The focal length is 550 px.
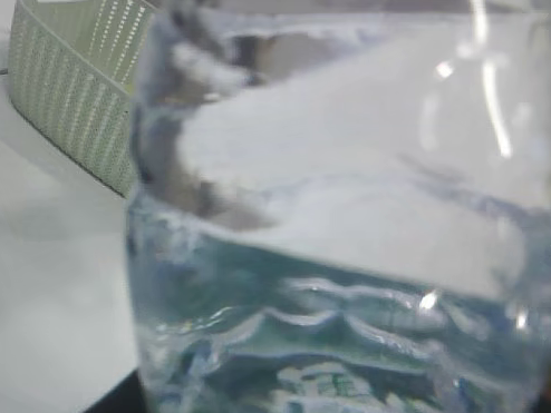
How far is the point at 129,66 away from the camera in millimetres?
562

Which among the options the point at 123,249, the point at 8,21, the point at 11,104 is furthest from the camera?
the point at 8,21

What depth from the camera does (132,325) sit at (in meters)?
0.378

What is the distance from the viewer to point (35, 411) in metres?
0.306

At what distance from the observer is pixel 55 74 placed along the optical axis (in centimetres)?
42.6

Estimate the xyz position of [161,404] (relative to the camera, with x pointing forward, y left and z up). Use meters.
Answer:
(0.084, 0.017, -0.030)

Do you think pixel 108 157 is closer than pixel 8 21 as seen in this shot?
Yes

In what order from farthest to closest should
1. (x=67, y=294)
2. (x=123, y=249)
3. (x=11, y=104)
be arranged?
1. (x=11, y=104)
2. (x=123, y=249)
3. (x=67, y=294)

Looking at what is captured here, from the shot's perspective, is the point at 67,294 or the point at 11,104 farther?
the point at 11,104

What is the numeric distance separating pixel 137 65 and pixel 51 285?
10.79 inches

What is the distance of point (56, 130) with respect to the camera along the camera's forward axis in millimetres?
454

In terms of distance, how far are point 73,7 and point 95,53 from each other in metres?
0.057

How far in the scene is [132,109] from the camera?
0.407 metres

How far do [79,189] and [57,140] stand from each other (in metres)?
0.049

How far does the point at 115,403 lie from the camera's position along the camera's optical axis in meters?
0.084

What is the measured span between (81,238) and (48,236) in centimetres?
2.3

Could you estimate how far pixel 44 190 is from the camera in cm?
42.6

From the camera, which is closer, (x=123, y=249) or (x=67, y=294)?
(x=67, y=294)

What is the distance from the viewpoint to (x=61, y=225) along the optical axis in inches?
16.12

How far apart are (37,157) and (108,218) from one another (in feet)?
0.247

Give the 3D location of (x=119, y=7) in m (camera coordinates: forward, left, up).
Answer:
(0.534, 0.146, 0.189)

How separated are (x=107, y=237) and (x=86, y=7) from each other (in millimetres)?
227

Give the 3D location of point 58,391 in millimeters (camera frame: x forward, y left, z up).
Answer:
(321, 122, -105)
